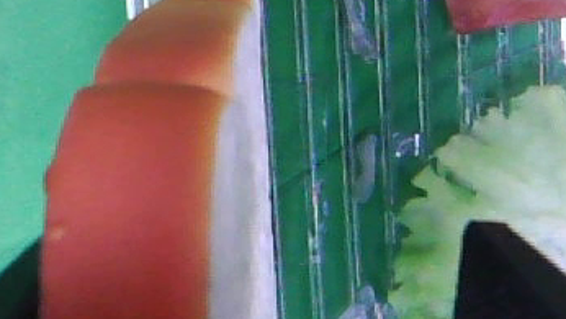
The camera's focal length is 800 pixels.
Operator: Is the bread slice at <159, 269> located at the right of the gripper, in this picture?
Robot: Nope.
